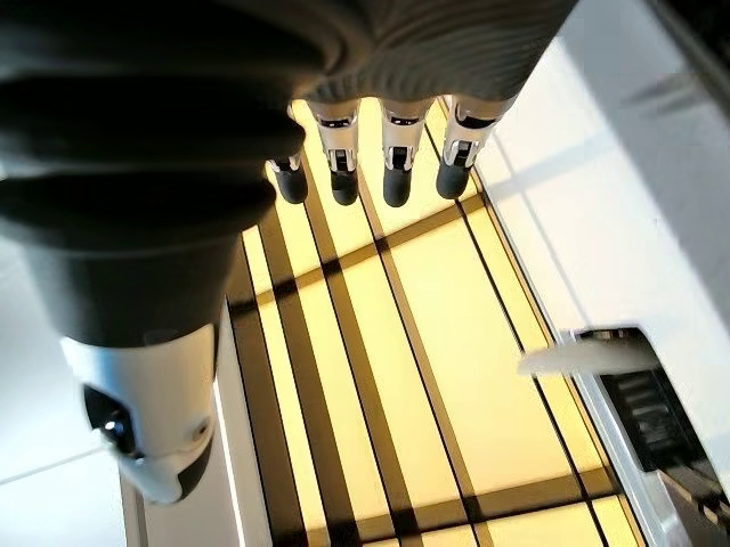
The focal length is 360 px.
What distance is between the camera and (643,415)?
0.488 metres

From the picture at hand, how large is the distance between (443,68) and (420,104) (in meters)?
0.026

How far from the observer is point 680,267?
0.192 meters

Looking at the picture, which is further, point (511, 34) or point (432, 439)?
point (432, 439)

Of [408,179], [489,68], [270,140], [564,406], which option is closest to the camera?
[270,140]

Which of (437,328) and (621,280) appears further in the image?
(437,328)

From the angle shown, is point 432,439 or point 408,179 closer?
point 408,179

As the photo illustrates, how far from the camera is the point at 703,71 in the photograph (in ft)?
0.612

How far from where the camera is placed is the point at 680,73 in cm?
18.8

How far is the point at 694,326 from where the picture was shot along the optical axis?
20.0 cm

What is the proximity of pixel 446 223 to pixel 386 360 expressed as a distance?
13.72 inches

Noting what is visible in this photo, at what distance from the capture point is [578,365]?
36.8 centimetres

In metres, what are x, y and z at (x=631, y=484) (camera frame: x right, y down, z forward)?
(0.419, 0.288, 0.537)

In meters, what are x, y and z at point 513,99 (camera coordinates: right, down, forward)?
(0.045, -0.052, 0.099)

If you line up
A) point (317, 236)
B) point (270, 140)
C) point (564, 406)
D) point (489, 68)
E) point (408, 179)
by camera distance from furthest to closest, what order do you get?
point (317, 236)
point (564, 406)
point (408, 179)
point (489, 68)
point (270, 140)

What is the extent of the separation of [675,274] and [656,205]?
1.56 inches

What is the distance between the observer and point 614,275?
0.953ft

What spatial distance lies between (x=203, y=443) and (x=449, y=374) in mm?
767

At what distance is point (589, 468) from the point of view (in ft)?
2.160

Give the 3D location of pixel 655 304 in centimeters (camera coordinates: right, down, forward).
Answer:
(20.2, 0.9, 23.9)

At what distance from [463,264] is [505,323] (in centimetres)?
15.2

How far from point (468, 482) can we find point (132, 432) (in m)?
0.827

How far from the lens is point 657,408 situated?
478 millimetres
